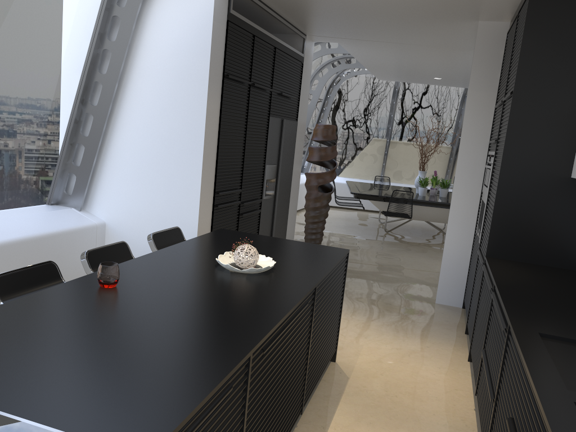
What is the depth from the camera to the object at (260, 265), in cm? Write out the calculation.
Edges: (215, 259), (274, 265)
True size across the view ~ 33.2 cm
Apparent size = sqrt((274 - 215)**2 + (265 - 259)**2) = 59 px
Focal length ~ 500 px
Distance = focal length * true size / apparent size = 500 * 33.2 / 59 = 281.4 cm
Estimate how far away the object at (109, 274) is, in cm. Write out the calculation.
Edges: (108, 261), (108, 288)
True size across the view ~ 12.0 cm
Apparent size = 288 - 261 = 27 px
Distance = focal length * true size / apparent size = 500 * 12.0 / 27 = 222.2 cm
